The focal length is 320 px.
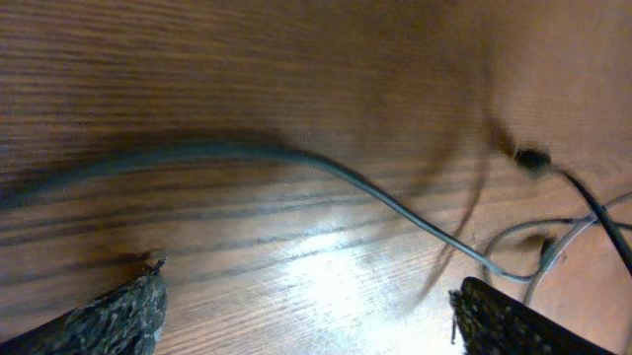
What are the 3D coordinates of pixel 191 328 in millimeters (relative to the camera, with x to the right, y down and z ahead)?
(-42, 51, 107)

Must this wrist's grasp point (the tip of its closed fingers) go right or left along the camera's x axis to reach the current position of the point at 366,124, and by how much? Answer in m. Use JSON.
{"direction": "right", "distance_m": 0.021}

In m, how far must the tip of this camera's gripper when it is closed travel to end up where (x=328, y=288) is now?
0.045

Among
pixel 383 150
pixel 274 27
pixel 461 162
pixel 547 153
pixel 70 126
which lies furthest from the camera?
pixel 547 153

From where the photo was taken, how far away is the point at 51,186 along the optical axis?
0.078 meters

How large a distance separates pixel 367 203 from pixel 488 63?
0.326 feet

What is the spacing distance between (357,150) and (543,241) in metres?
0.220

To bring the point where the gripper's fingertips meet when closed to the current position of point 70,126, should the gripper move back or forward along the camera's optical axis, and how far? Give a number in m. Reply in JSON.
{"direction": "back", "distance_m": 0.018}

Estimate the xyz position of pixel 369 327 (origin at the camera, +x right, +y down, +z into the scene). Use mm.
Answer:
(27, 75, 159)

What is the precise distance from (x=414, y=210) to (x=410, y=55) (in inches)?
2.83

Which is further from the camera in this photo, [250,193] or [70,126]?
[250,193]

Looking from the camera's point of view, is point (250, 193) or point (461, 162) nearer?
point (250, 193)

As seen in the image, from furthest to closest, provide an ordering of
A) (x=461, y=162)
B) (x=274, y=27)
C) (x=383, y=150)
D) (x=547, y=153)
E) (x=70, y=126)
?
(x=547, y=153) > (x=461, y=162) > (x=383, y=150) > (x=274, y=27) > (x=70, y=126)

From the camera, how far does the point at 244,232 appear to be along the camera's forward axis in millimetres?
110

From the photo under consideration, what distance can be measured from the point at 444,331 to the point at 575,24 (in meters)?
0.215

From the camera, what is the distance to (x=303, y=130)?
0.113 metres

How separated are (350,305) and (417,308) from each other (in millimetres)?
53

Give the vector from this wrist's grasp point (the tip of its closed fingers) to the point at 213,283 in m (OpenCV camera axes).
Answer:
(-0.034, 0.002, 0.013)

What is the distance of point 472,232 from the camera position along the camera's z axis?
0.192 m

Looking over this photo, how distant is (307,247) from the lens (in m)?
0.126

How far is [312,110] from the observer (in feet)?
0.373

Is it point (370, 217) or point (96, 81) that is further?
point (370, 217)

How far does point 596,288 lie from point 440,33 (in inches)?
16.68

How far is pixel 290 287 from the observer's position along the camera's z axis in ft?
0.414

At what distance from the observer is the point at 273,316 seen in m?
0.125

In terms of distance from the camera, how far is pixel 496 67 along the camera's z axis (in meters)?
0.168

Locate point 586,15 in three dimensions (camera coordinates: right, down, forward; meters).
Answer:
(0.178, -0.108, 0.210)
